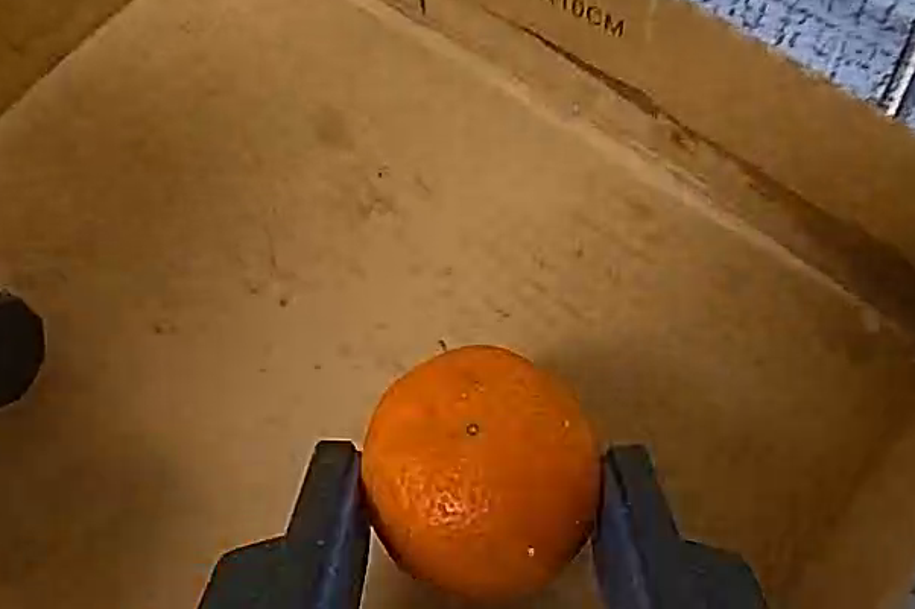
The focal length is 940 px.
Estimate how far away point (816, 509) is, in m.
0.13
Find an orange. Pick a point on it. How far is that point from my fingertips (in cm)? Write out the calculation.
Where the fingertips would meet: pixel (478, 482), depth ≈ 12.9 cm
Orange: pixel (481, 463), depth ≈ 10.6 cm
Ahead = object depth - fingertip depth = 10.6 - 12.9 = -2.3 cm
Right of the fingertips ≈ 0.0 cm
Down from the fingertips ≈ -0.9 cm
Total distance = √(ahead² + right² + down²) = √((-2.3)² + 0.0² + (-0.9)²) = 2.5 cm
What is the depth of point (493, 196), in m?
0.17
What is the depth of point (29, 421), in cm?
15.6
